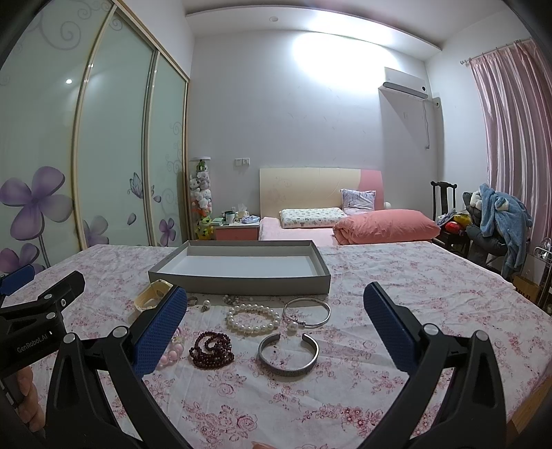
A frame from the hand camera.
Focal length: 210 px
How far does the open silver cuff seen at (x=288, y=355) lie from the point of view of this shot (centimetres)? Around 20 cm
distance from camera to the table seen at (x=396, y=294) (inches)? Around 12 in
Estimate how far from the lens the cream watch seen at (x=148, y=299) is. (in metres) Around 0.29 m
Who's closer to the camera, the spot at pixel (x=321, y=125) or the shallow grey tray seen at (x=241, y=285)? The shallow grey tray seen at (x=241, y=285)
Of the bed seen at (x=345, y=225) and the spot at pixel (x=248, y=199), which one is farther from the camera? The spot at pixel (x=248, y=199)
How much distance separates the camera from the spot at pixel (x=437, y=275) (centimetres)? Around 35 cm
